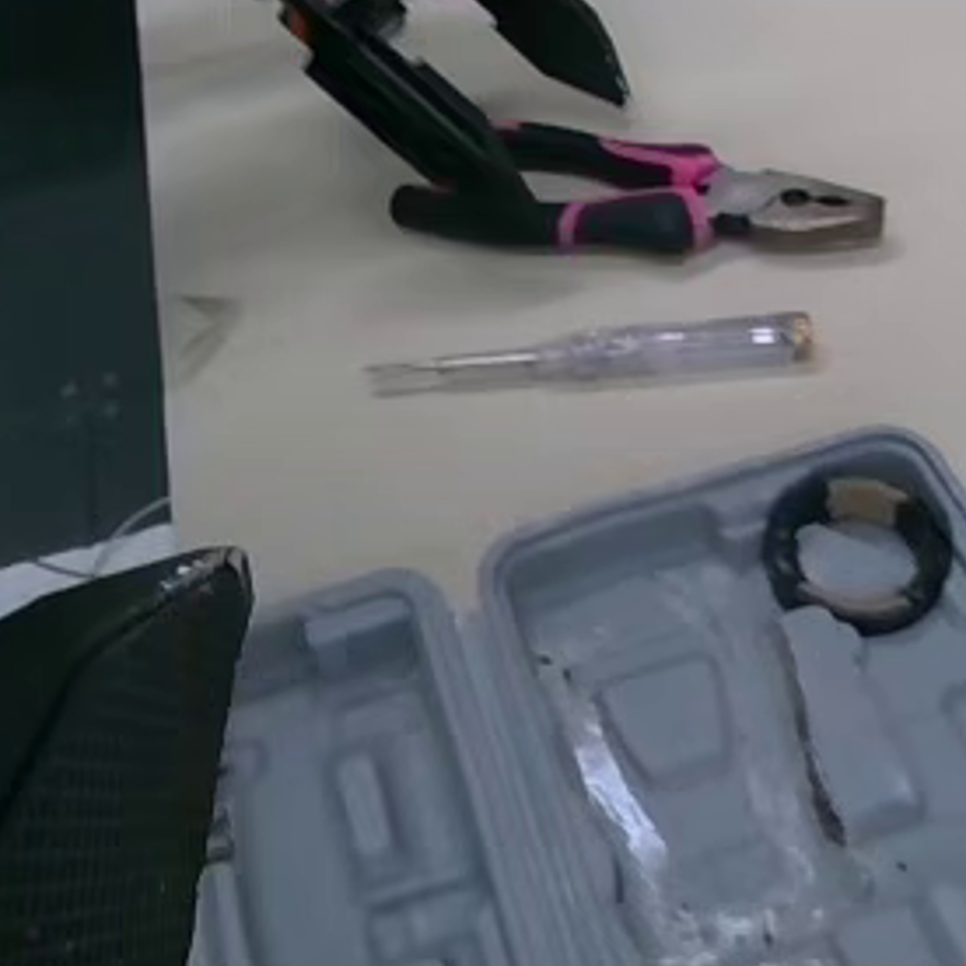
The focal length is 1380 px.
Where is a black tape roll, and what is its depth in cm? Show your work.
Pixel: (831, 498)
Opposite edges: (766, 520), (941, 581)
Apparent span = sqrt((941 - 766)**2 + (581 - 520)**2) = 185 px
Actual span ~ 4.5 cm
Depth = focal length * actual span / apparent span = 1380 * 4.5 / 185 = 33.6 cm
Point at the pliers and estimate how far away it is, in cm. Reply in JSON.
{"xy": [684, 201], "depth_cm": 42.5}
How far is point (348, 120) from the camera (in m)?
0.497
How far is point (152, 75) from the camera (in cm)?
53.1
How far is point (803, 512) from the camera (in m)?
0.348
